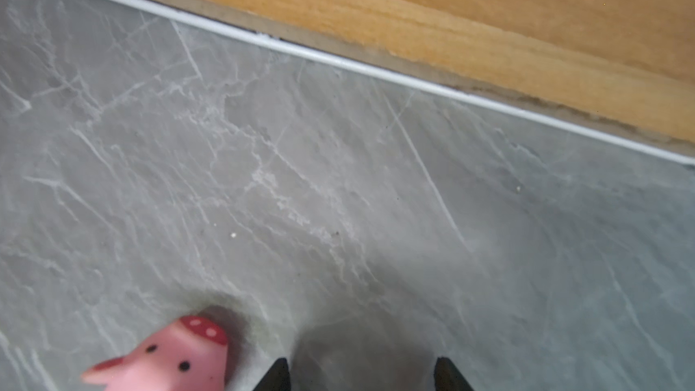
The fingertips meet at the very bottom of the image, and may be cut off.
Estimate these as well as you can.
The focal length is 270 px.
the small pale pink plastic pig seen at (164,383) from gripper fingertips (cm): 6.0
